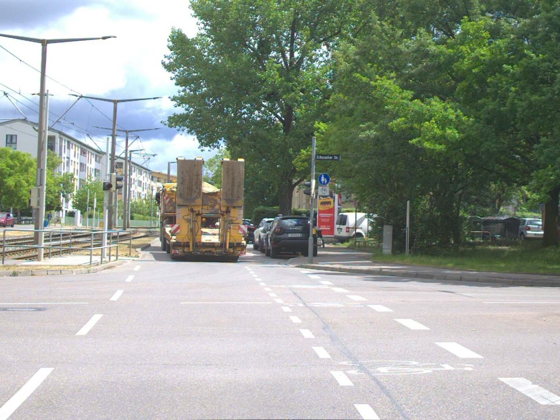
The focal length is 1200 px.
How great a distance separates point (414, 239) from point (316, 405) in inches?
1382

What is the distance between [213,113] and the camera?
7622 cm

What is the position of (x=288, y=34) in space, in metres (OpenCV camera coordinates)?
(0.58, -11.15, 76.81)

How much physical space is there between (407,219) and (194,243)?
813 centimetres

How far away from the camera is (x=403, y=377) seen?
1095 centimetres

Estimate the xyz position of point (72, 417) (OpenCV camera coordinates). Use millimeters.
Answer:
(-1478, 1471, 8566)

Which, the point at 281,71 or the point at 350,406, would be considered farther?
the point at 281,71

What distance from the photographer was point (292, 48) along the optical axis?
76840 mm

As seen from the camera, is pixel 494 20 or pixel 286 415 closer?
pixel 286 415

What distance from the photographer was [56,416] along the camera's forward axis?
8.68 metres

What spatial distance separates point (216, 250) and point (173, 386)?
2999cm

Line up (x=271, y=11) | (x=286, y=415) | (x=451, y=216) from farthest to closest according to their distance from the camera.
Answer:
(x=271, y=11) → (x=451, y=216) → (x=286, y=415)

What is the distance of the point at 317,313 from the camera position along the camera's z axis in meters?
18.1

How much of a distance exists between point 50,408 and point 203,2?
233 ft

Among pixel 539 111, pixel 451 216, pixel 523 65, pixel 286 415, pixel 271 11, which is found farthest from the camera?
pixel 271 11

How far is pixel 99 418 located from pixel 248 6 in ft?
226

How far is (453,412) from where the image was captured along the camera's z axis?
906 centimetres

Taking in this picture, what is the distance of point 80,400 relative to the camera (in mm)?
9332

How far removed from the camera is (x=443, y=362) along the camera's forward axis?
1208 centimetres

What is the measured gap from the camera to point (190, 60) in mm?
79752

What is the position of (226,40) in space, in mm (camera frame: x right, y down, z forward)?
(-3498, -11033, 78597)

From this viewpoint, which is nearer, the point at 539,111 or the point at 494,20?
the point at 539,111

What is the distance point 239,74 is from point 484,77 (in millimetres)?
41279
